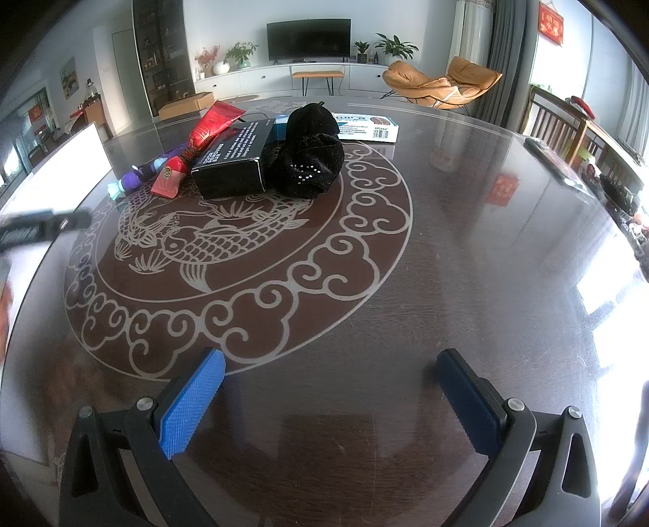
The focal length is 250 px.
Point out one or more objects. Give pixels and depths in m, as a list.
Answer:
- dark table [467, 243]: 0.161 m
- black box [233, 160]: 0.165 m
- flat white-and-blue box [365, 128]: 0.242 m

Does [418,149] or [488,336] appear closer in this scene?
[488,336]

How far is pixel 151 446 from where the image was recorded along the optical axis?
43 mm

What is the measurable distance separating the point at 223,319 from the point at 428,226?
15.1 centimetres

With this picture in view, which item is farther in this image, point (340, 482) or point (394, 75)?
point (394, 75)

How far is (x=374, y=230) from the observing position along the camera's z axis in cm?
16.6

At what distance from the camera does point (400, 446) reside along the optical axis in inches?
3.52

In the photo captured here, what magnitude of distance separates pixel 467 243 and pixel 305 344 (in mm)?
133

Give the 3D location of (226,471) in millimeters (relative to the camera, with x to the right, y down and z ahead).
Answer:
(-46, 87, 80)

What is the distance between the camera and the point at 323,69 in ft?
5.979

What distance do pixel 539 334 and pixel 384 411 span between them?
0.115 m

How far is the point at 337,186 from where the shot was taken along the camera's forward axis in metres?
0.198

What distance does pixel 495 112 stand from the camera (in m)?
1.515

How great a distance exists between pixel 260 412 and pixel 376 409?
52 millimetres

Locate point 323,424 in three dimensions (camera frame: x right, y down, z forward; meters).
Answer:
(-0.002, 0.064, 0.097)

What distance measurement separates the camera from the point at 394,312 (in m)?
0.130

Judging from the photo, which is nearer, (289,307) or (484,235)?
(289,307)

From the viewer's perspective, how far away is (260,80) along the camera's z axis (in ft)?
6.310
